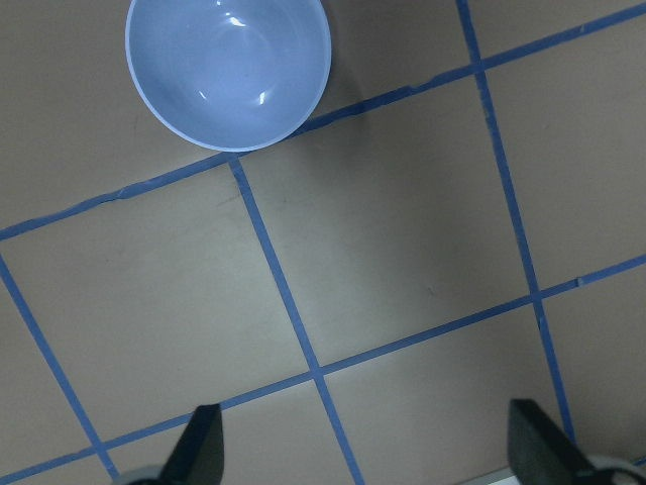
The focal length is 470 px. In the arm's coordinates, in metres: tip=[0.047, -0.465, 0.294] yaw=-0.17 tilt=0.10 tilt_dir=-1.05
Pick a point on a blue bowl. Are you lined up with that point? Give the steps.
Blue bowl: at (232, 73)
Spot straight below the gripper: (320, 245)
Offset right in the picture ≈ -0.073 m
Offset up in the picture ≈ 0.158 m
Picture right, in the arm's axes = (cos(yaw), sin(yaw)) = (cos(-0.17), sin(-0.17)) = (0.986, -0.169)
Picture up, in the arm's axes = (-sin(yaw), cos(yaw)) = (0.169, 0.986)
Move = offset right · picture right + offset up · picture up = -0.073 · (0.986, -0.169) + 0.158 · (0.169, 0.986) = (-0.045, 0.168) m
New position = tip + move = (0.047, -0.465) + (-0.045, 0.168) = (0.002, -0.297) m
Distance to move = √((-0.045)² + 0.168²) = 0.174 m
Lined up (within 0.02 m)? 0.174 ≥ 0.02, so no
